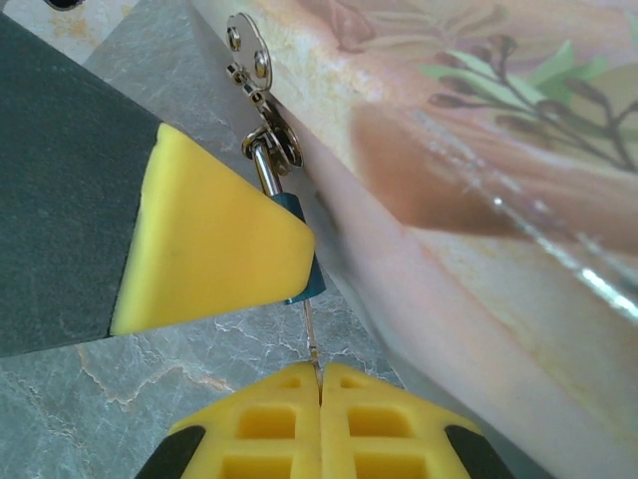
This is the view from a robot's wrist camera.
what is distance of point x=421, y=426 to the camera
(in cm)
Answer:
6.4 cm
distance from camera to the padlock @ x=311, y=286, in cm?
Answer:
8.9 cm
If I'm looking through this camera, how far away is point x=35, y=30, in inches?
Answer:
21.0 in
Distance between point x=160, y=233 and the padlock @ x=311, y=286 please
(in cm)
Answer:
3.7 cm
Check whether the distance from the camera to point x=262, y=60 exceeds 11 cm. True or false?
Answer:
false
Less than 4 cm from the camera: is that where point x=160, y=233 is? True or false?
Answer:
false
